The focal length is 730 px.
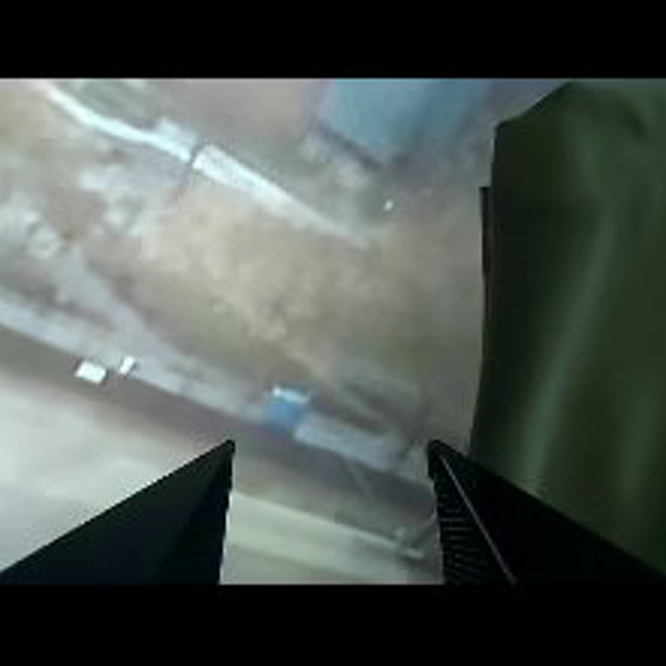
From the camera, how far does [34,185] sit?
159 millimetres

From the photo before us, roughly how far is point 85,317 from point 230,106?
0.061 meters

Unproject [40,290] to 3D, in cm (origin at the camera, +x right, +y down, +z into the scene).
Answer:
(-6.7, -1.0, 16.5)

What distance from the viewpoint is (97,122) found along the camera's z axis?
0.161 metres

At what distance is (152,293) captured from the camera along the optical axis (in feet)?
0.572

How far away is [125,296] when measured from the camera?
17.1cm

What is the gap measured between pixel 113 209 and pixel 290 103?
0.161 feet

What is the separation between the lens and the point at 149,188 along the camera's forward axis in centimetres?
16.9

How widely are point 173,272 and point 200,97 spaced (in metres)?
0.042

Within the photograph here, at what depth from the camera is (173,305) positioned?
0.177 meters

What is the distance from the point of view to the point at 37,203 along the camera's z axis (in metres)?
0.160

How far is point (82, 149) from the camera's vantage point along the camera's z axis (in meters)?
0.161

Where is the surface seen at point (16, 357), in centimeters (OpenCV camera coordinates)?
(-7.4, 0.6, 16.7)

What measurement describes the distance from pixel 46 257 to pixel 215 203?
0.041 m

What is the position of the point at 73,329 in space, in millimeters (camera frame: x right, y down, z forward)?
(-62, -1, 170)

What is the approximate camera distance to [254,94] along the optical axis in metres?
0.171
